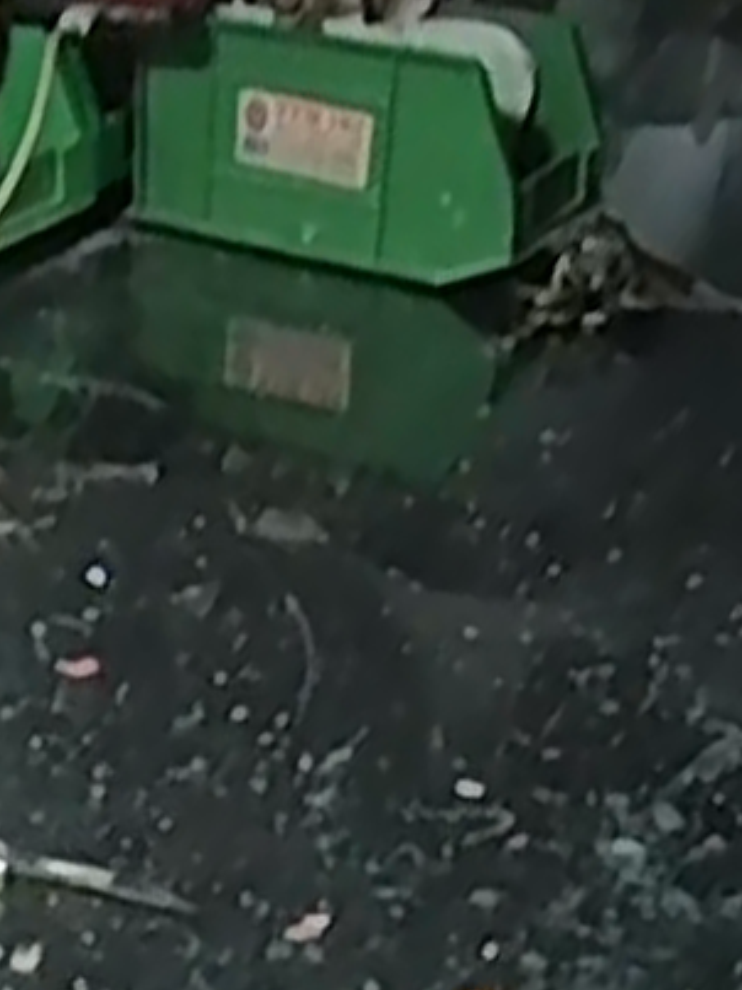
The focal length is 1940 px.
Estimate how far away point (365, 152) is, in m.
0.747
